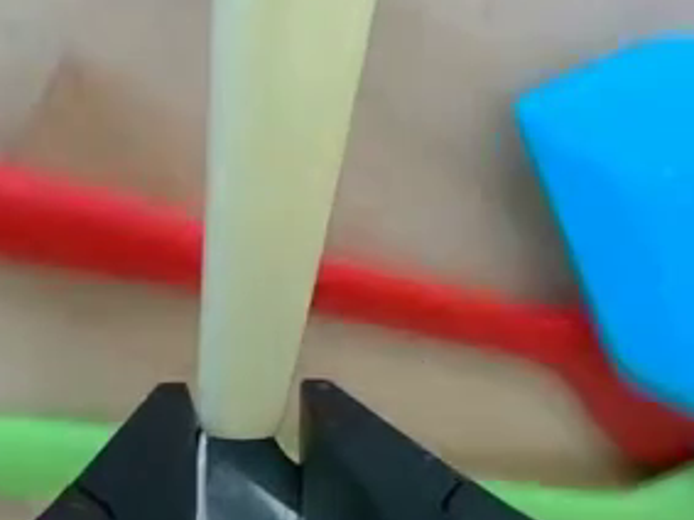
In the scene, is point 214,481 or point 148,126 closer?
point 214,481

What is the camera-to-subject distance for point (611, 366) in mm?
162

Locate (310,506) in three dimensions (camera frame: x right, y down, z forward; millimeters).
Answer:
(-4, 28, 93)

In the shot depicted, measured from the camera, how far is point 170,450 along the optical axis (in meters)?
0.080

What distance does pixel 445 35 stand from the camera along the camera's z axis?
0.148 meters

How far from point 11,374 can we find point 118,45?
2.76 inches

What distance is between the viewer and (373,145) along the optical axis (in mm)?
152

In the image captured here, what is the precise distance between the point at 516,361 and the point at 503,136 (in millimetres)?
43

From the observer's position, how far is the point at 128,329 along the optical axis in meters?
0.156

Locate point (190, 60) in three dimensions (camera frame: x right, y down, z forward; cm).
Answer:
(-2.9, -3.6, 14.5)

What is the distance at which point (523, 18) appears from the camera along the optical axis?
0.149 metres

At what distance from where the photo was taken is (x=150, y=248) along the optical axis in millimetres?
147

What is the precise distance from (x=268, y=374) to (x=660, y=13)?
101mm

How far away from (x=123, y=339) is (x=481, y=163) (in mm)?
76

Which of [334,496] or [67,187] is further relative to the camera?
[67,187]

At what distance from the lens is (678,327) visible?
0.151 meters

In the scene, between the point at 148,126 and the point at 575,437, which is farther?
the point at 575,437

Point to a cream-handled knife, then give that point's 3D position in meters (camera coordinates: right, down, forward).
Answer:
[285, 123], at (-0.006, -0.013, 0.078)
